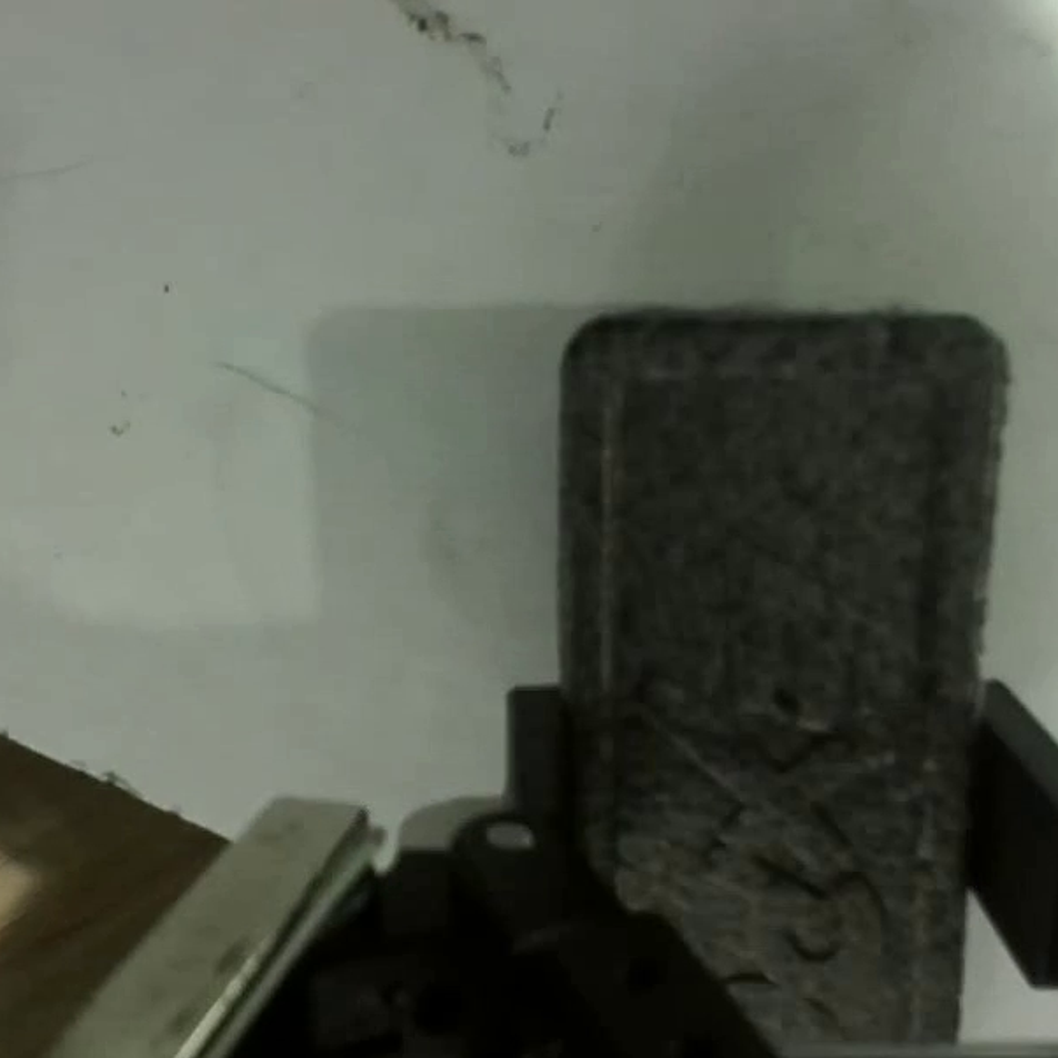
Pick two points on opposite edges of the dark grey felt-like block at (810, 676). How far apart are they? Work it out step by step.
Physical span: about 4.7 cm
Edges: (561, 673), (979, 679)
Span in the image = sqrt((979 - 561)^2 + (679 - 673)^2) = 418 px
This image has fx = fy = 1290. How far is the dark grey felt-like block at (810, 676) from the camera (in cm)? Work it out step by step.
Depth = focal length * physical span / span in the image = 1290 * 4.7 / 418 = 14.5 cm
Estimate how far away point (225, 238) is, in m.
0.193
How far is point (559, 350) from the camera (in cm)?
18.7
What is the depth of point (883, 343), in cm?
13.9
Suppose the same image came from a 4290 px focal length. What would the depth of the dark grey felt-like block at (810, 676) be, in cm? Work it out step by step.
Depth = focal length * physical span / span in the image = 4290 * 4.7 / 418 = 48.2 cm
